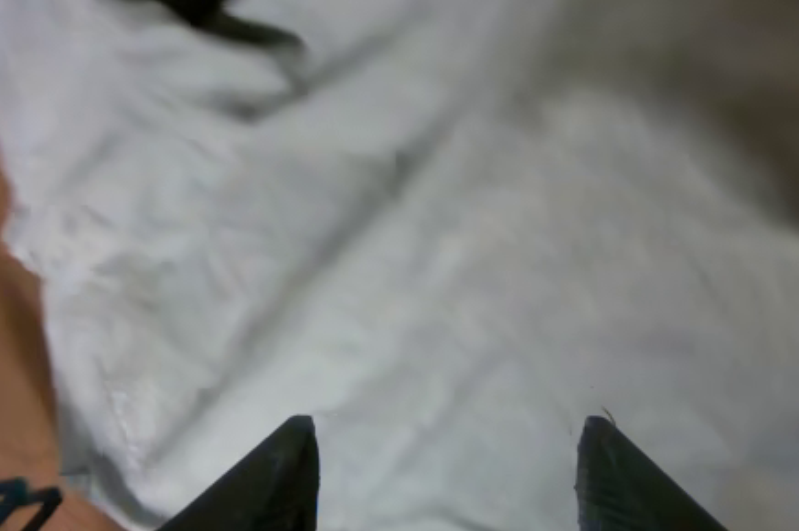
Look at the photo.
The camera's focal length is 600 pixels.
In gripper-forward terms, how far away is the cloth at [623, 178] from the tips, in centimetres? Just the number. 6.9
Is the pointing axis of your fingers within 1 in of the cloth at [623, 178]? nope
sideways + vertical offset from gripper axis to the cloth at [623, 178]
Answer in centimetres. right by 4.3 / up by 2.6
